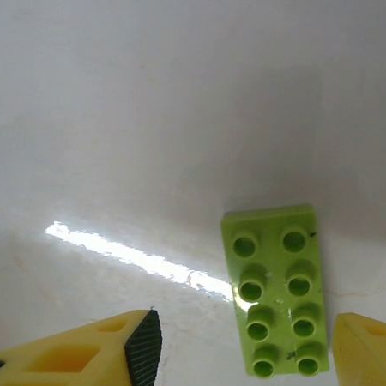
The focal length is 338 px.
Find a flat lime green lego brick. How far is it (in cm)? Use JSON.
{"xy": [275, 291], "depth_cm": 11.6}
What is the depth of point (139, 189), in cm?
12.2
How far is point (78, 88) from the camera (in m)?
0.113
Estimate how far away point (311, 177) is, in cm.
11.4
